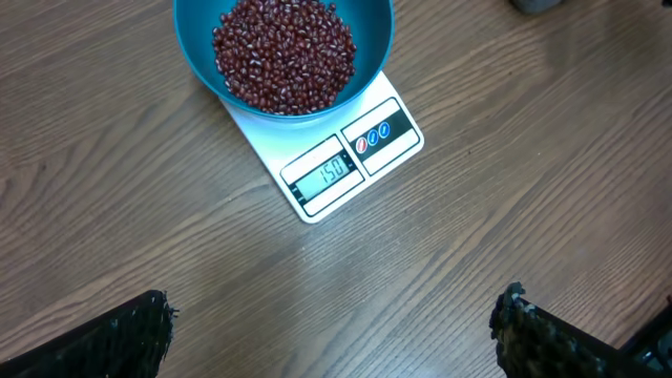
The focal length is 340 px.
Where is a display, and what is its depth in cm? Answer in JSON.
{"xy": [318, 180], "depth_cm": 33.2}
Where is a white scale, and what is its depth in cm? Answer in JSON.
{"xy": [328, 155], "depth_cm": 33.4}
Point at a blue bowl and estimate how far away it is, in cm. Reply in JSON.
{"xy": [376, 32], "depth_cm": 29.2}
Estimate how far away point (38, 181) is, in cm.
31.5
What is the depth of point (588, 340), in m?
0.067
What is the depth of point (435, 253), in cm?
35.8
